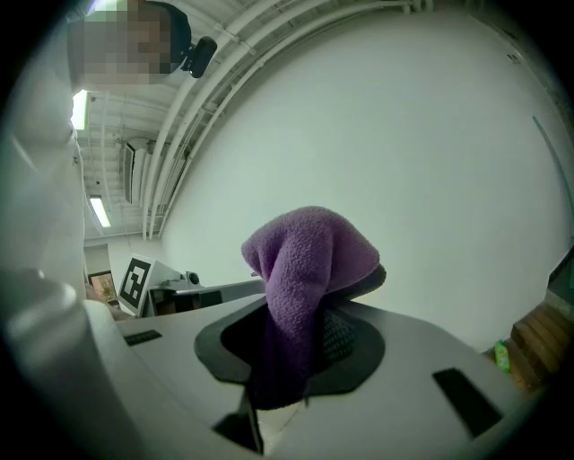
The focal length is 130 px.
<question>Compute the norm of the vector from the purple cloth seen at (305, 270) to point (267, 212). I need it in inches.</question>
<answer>About 29.5 inches.</answer>
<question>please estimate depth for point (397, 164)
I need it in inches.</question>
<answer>About 17.1 inches.</answer>
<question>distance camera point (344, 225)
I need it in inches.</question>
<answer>About 3.4 inches.</answer>
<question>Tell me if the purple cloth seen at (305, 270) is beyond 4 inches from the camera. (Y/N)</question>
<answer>N.</answer>
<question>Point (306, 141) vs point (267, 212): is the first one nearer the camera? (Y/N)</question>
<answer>Y.</answer>
